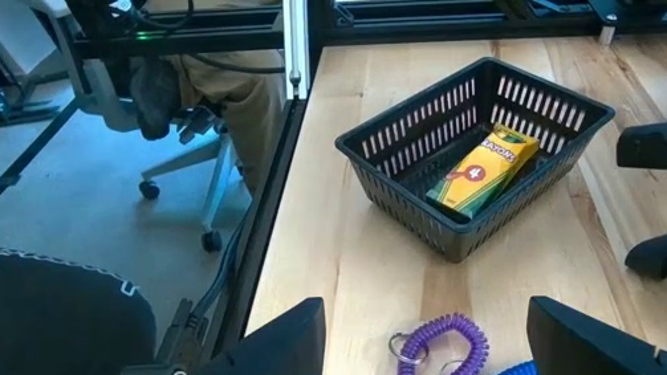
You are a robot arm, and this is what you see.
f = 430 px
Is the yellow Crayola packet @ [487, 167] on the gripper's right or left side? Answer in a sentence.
The side of the gripper that the yellow Crayola packet @ [487, 167] is on is the right.
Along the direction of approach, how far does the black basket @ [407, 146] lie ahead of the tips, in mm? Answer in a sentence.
Ignoring sideways offset, the black basket @ [407, 146] is ahead of the fingertips along the gripper's pointing direction by 225 mm.
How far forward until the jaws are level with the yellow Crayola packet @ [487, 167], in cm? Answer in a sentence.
Counting only the direction the gripper points, the yellow Crayola packet @ [487, 167] is ahead of the jaw tips by 20.7 cm.
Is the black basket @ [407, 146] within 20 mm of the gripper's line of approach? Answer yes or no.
yes
